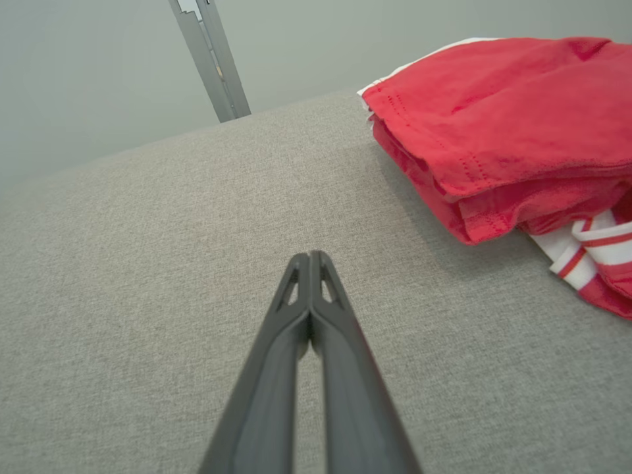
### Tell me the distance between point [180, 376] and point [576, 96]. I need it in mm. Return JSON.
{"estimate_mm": 237}

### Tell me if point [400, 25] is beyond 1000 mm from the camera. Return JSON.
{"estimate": false}

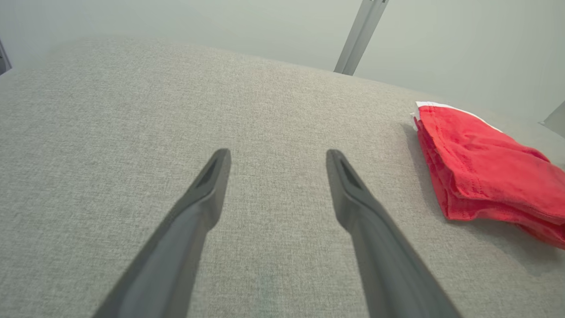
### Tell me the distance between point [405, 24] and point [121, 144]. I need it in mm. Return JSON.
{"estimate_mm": 795}

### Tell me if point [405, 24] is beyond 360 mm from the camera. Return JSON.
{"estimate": true}

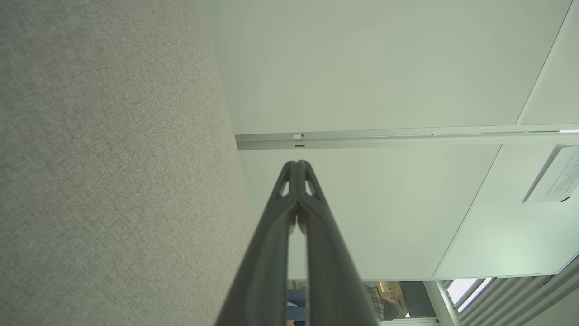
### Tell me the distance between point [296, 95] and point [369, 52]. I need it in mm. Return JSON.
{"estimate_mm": 245}

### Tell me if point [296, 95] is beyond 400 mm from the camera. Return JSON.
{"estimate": true}

